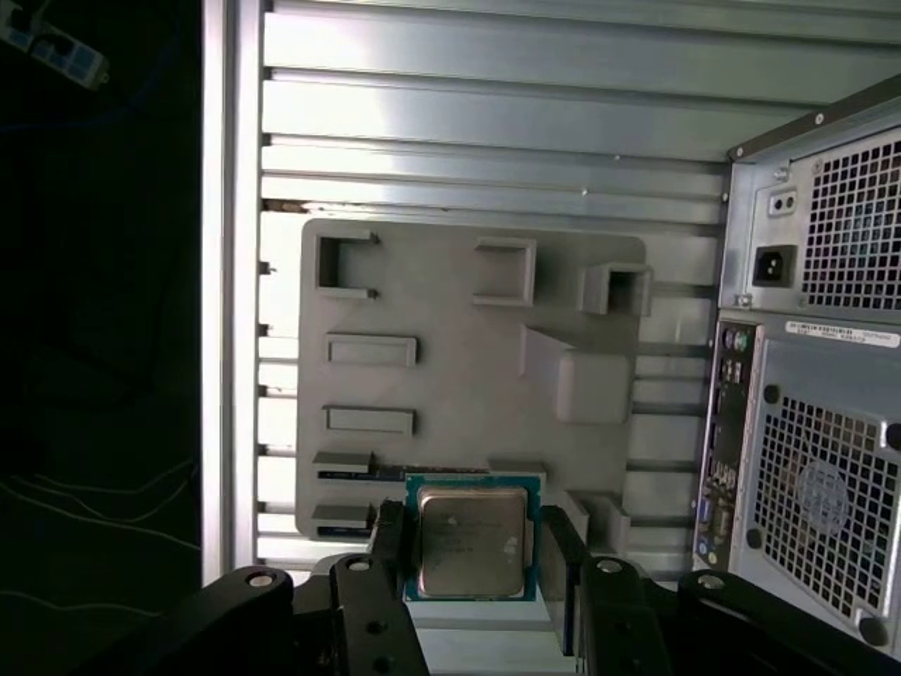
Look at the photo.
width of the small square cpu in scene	1.3 inches
